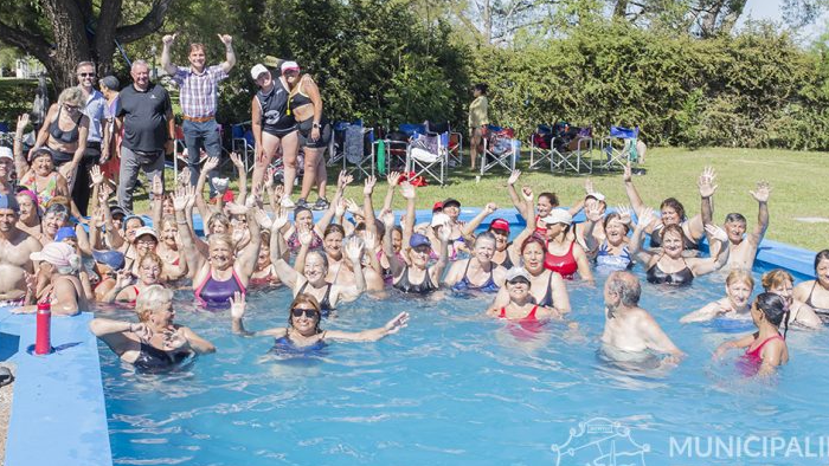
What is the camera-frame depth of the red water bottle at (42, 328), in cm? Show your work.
Edge pixels: (45, 300), (43, 355)
True span across the view ≈ 32.0 cm
Span in the image = √((45 - 43)² + (355 - 300)²) = 55 px
Focal length ≈ 930 px
Depth = focal length · true span / span in the image = 930 · 32.0 / 55 = 541.1 cm
